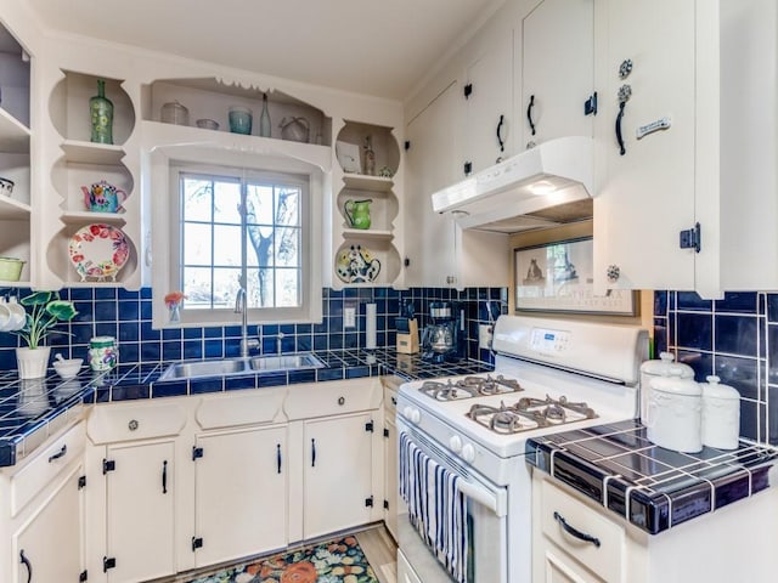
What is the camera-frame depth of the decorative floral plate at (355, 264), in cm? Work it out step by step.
Edges: (335, 264), (381, 265)
Real size parallel to the image plane: about 30.3 cm
Apparent size = sqrt((381 - 335)^2 + (265 - 264)^2) = 46 px
Focal length: about 390 px
Depth = focal length * real size / apparent size = 390 * 30.3 / 46 = 256.9 cm
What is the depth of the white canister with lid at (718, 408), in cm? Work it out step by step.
Edges: (718, 376), (718, 449)
Real size parallel to the image plane: about 18.7 cm
Apparent size = 449 - 376 = 73 px
Depth = focal length * real size / apparent size = 390 * 18.7 / 73 = 99.9 cm
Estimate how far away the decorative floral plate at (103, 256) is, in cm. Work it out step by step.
Edges: (67, 252), (130, 252)
Real size parallel to the image plane: about 32.1 cm
Apparent size = 130 - 67 = 63 px
Depth = focal length * real size / apparent size = 390 * 32.1 / 63 = 198.7 cm
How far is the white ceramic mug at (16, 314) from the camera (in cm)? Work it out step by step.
Edges: (13, 296), (14, 331)
Real size parallel to the image plane: about 15.0 cm
Apparent size = sqrt((14 - 13)^2 + (331 - 296)^2) = 35 px
Depth = focal length * real size / apparent size = 390 * 15.0 / 35 = 167.1 cm
